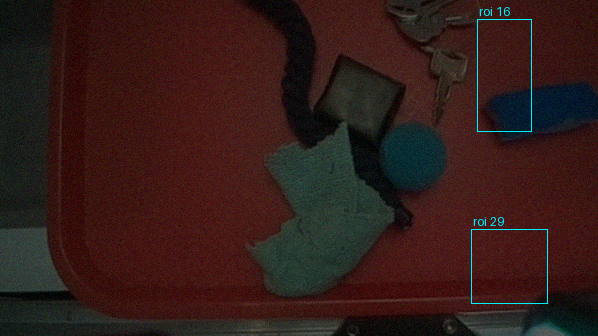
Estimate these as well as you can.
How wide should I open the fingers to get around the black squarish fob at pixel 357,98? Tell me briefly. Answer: About 45 mm, judging by the image.
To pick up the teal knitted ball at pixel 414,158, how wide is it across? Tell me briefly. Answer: Just about 40 mm.
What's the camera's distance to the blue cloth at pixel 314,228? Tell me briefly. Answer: I'd estimate 261 mm.
